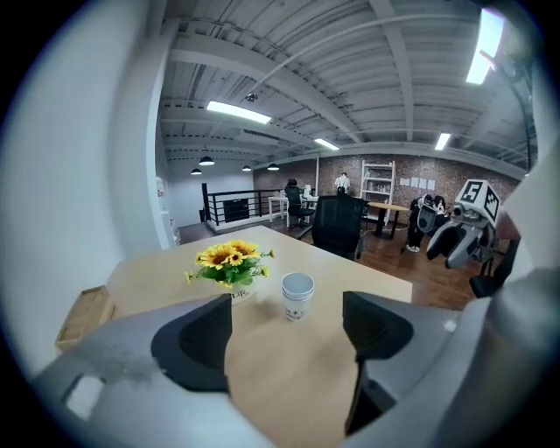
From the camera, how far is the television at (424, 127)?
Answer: not in view
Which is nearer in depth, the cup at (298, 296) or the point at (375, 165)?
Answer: the cup at (298, 296)
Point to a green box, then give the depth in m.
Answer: not in frame
